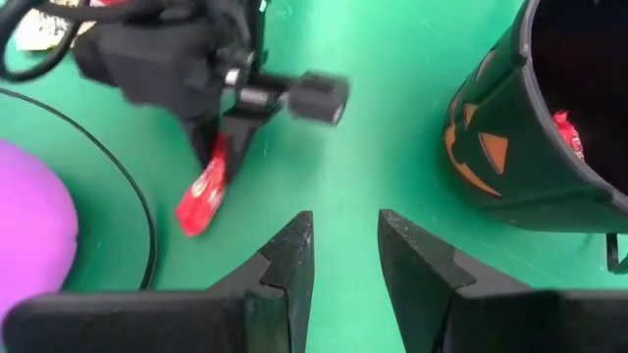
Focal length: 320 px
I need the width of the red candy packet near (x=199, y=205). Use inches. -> roughly 1 in
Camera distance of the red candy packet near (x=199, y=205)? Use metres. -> Close to 0.25 m.
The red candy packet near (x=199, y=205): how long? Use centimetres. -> Looks like 7 cm.
